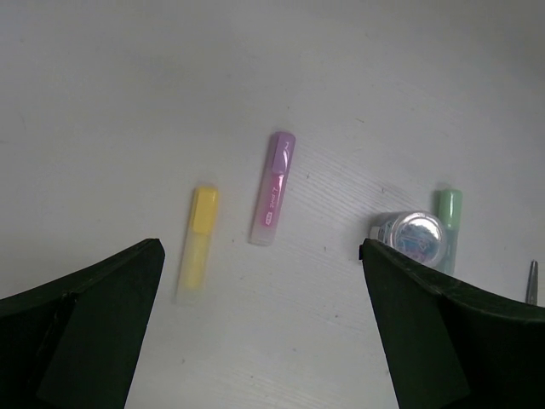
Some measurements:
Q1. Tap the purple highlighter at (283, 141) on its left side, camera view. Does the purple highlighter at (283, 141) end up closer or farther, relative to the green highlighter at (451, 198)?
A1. closer

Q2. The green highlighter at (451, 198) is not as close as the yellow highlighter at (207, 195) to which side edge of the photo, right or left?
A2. left

